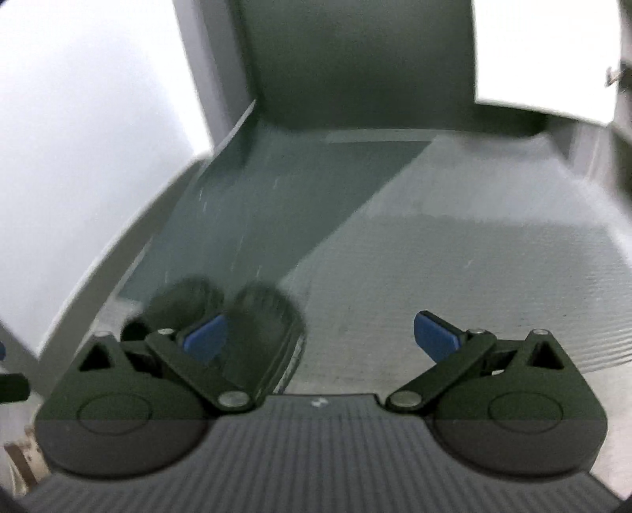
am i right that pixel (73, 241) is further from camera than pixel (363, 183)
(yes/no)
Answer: No.
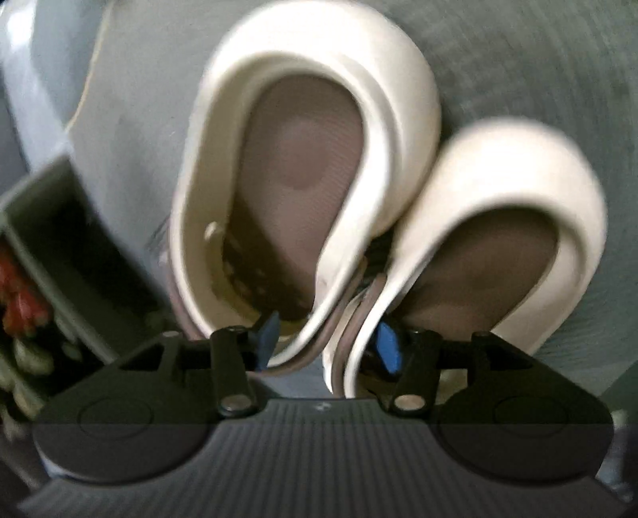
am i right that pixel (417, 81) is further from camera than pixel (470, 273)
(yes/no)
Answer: No.
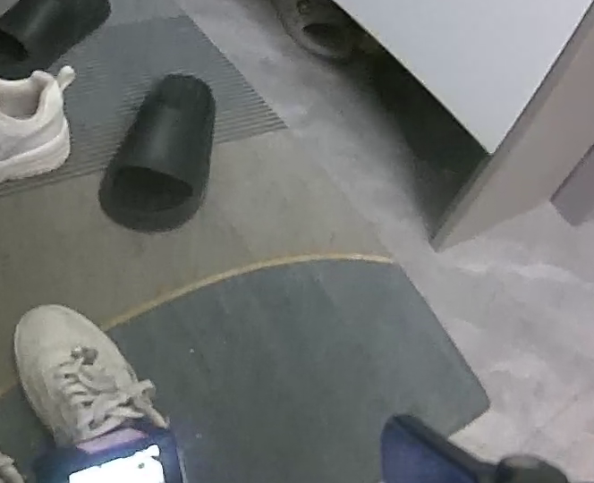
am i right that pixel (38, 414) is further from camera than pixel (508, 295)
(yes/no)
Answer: No.
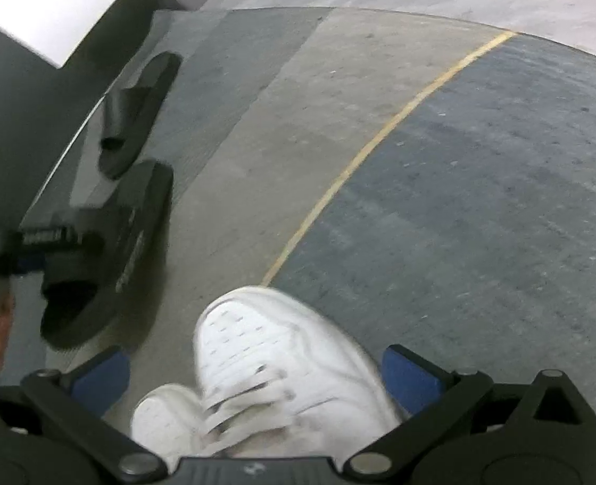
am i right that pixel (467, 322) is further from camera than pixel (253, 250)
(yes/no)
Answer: No.
